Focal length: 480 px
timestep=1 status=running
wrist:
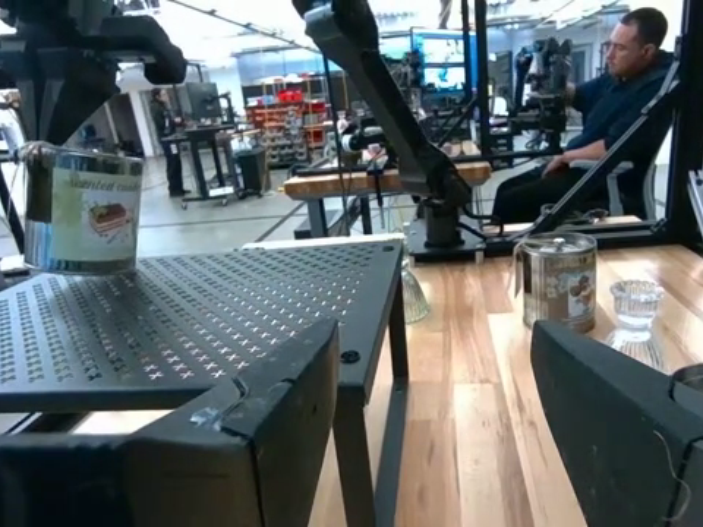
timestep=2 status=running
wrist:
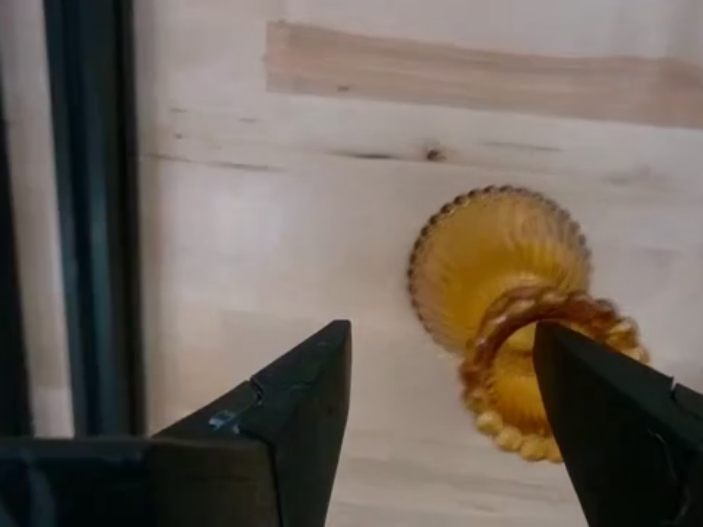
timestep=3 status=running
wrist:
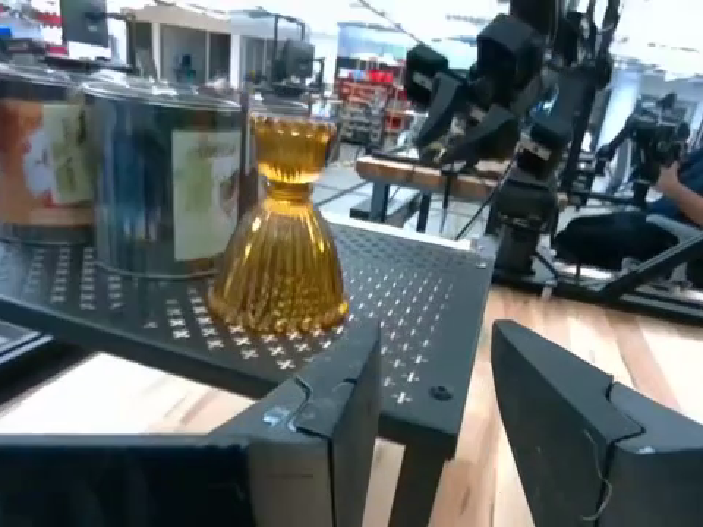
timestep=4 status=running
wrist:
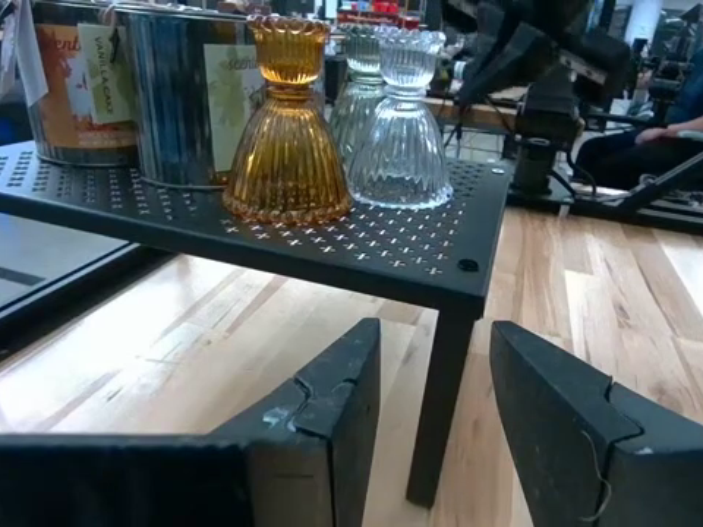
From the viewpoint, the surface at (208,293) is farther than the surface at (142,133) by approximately 6.4 in.
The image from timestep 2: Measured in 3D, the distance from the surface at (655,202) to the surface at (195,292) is 7.2 in.
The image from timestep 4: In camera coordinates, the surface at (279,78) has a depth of 9.1 in.
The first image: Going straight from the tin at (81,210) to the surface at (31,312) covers 3.2 in.
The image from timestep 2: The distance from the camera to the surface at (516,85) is 6.4 in.
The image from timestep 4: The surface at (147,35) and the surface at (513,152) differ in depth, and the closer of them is the surface at (147,35).
